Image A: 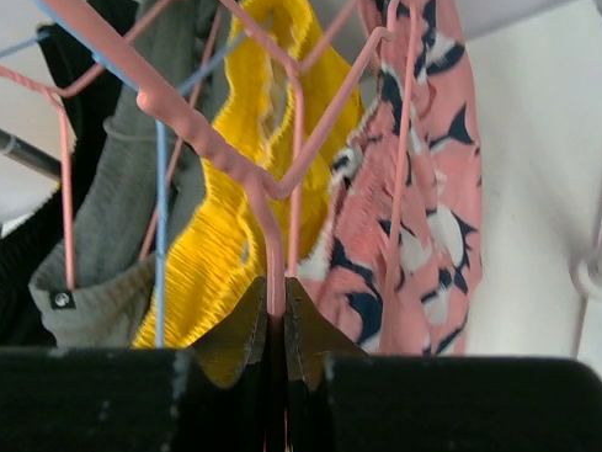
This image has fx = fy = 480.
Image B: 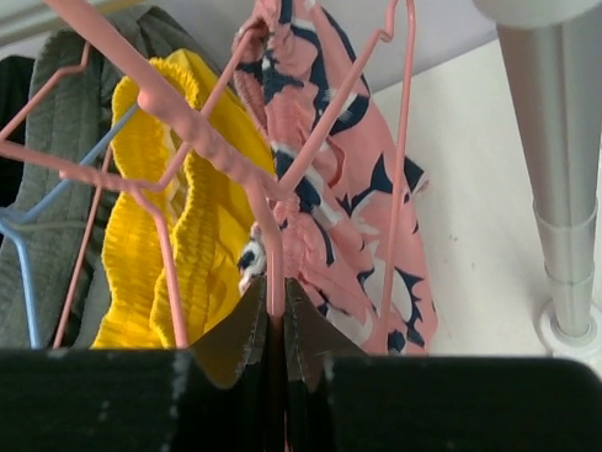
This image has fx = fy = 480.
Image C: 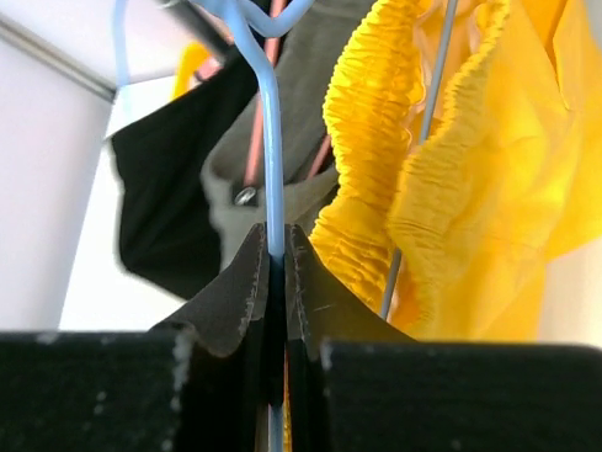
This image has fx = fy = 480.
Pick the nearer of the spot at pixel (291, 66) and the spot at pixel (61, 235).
The spot at pixel (291, 66).
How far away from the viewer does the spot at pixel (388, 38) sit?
~0.204 m.
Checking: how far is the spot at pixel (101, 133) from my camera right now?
~0.991 m.
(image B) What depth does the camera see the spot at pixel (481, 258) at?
~0.530 m.
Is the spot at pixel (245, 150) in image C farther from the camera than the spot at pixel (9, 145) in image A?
Nope.
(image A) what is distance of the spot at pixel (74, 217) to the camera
~0.373 m.
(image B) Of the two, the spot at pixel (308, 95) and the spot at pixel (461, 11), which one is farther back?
The spot at pixel (461, 11).
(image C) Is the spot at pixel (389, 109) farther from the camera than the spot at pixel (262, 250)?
Yep.
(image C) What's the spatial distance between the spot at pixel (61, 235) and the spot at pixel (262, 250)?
~0.903 m.
